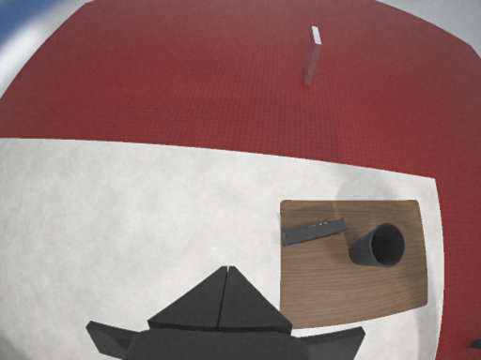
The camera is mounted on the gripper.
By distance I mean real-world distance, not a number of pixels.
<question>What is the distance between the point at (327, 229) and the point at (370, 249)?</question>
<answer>approximately 9 centimeters</answer>
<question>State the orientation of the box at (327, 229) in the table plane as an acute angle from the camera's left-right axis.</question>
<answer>approximately 10°</answer>
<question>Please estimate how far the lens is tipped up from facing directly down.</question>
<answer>approximately 24°</answer>
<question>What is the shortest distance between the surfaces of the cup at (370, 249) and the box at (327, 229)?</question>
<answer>approximately 3 centimeters</answer>
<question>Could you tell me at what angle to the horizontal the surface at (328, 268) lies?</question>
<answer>approximately 0°</answer>
